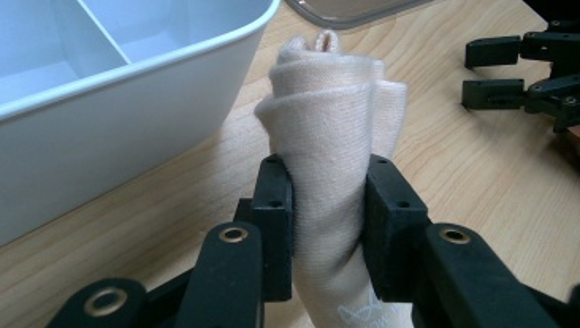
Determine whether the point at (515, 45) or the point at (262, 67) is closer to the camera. point at (262, 67)
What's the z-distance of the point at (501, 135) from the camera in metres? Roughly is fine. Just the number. 0.27
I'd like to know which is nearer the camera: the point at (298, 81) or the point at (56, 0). point at (298, 81)
